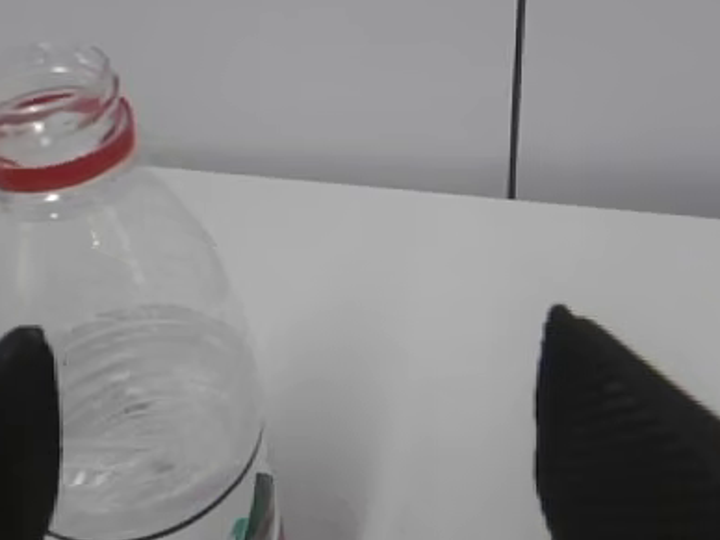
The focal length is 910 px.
Camera distance of the bottle at 143,422? ~0.19 metres
Camera distance of the spot at 416,270? ~0.46 metres
Camera distance of the spot at 0,383? ~0.10 metres
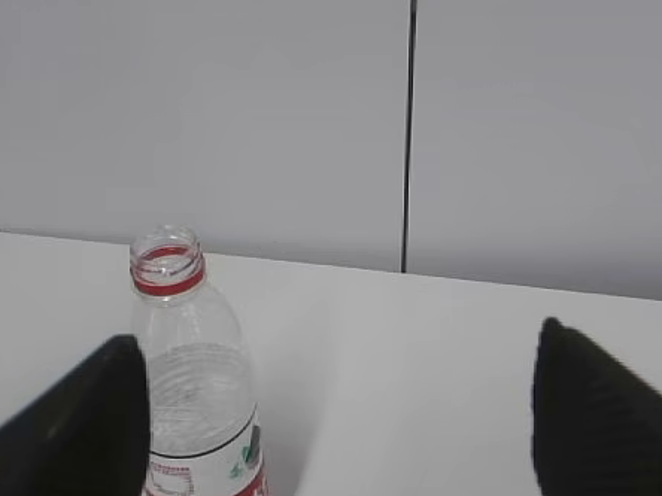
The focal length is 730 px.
Camera distance of the bottle at 203,472? ~0.35 metres
Camera distance of the spot at 606,249? ~0.62 metres
Camera distance of the spot at 500,316? ~0.60 metres
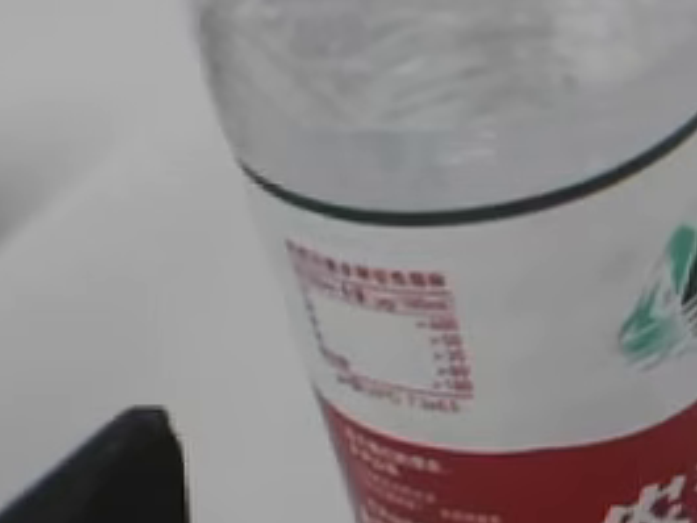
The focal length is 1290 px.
Camera distance of the spot at 487,40? ~0.13 metres
Camera distance of the bottle at 522,332? ~0.14 metres
Camera distance of the spot at 77,390? ~0.33 metres
